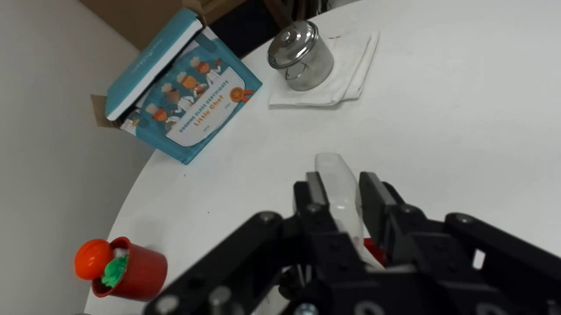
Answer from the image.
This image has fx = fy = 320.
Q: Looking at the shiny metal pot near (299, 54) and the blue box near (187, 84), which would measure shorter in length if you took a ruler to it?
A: the shiny metal pot
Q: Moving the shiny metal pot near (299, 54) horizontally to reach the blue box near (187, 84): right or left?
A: left
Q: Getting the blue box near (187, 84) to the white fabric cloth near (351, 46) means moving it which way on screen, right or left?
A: right
